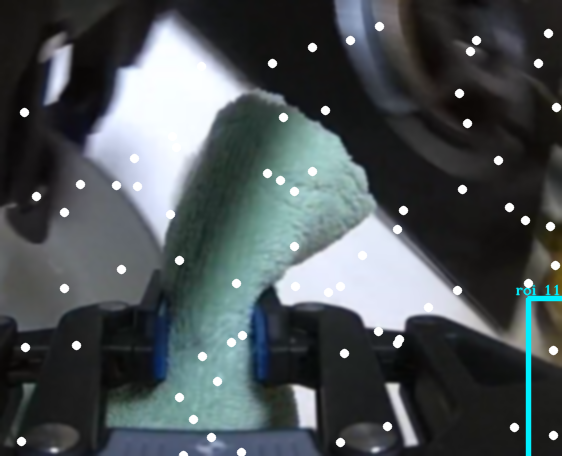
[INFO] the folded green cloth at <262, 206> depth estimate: 0.116 m
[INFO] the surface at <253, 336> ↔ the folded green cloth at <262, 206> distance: 0.028 m
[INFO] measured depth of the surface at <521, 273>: 0.435 m
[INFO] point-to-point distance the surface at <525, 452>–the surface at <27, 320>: 0.239 m
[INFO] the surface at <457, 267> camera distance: 0.398 m
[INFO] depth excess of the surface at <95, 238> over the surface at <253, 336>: 0.125 m
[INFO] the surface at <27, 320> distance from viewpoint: 0.240 m
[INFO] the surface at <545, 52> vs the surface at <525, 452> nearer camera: the surface at <525, 452>
